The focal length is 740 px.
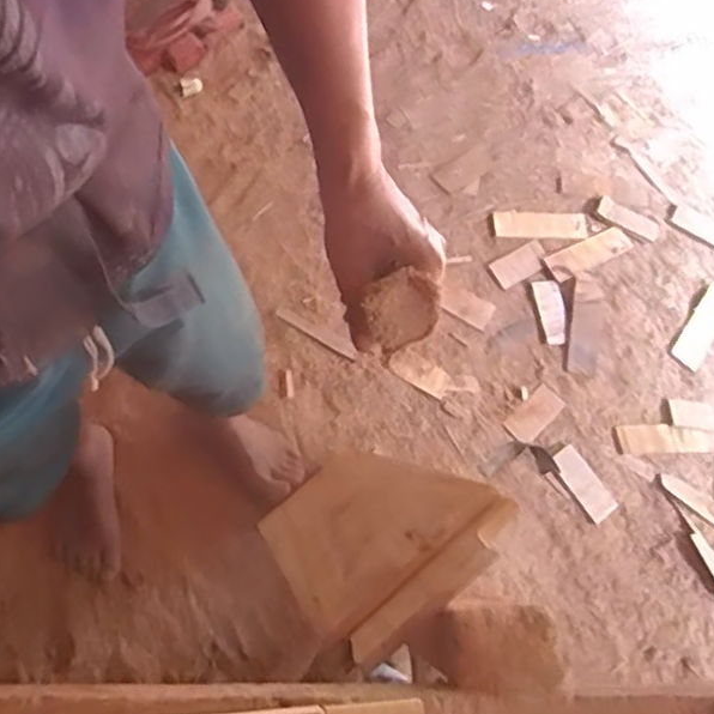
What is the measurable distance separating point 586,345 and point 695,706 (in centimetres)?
90.5

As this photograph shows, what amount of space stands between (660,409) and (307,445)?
0.608 meters

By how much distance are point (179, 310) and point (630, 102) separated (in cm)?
128.2

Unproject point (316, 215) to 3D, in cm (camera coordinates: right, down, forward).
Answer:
(-7.6, -26.8, 138.2)

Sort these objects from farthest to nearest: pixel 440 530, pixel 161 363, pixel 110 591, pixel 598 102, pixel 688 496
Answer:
pixel 598 102 → pixel 688 496 → pixel 110 591 → pixel 161 363 → pixel 440 530

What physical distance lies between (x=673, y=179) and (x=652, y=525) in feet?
2.312

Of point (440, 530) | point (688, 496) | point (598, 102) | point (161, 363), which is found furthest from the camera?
point (598, 102)

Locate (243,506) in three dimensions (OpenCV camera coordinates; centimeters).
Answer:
(-18.3, 23.8, 119.5)

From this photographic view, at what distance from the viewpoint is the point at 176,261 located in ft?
1.918

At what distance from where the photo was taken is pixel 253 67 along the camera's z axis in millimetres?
1442

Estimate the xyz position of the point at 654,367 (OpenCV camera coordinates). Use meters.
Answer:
(0.519, 0.016, 1.345)

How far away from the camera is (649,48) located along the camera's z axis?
1649 mm

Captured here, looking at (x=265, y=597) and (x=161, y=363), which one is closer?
(x=161, y=363)

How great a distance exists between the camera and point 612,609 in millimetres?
1179

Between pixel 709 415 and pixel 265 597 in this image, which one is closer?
pixel 265 597

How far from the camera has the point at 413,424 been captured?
1246mm

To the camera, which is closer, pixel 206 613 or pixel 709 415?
pixel 206 613

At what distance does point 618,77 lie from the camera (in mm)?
1567

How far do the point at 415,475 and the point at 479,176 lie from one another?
2.669 ft

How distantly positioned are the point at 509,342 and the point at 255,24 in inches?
32.15

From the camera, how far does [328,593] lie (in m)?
0.673

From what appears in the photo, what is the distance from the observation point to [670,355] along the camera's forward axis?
1.352 meters

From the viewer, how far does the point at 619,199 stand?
4.799ft
